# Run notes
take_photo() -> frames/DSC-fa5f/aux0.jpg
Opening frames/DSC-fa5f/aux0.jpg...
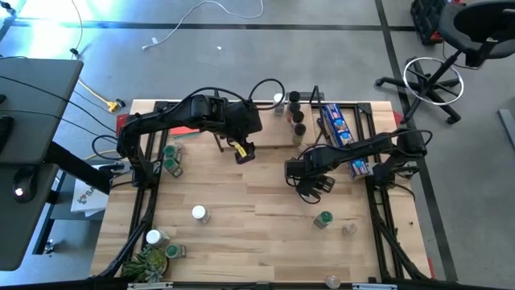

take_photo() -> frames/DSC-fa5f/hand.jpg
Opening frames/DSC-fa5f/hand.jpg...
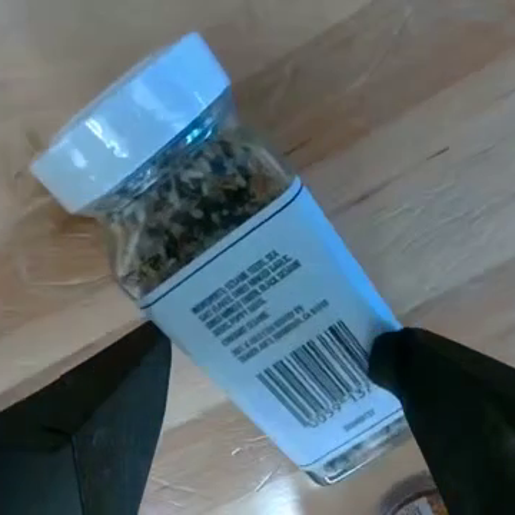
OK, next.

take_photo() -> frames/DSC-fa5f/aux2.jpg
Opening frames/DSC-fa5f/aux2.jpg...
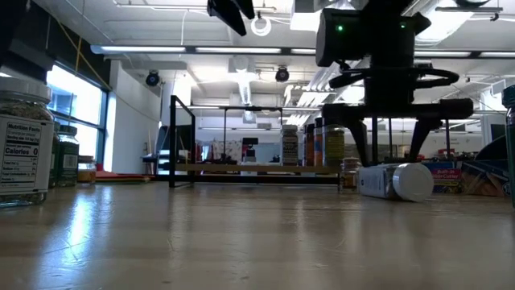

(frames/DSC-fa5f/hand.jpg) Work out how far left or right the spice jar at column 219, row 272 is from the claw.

Left 14 mm

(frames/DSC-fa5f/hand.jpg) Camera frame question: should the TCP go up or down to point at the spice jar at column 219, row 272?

Up

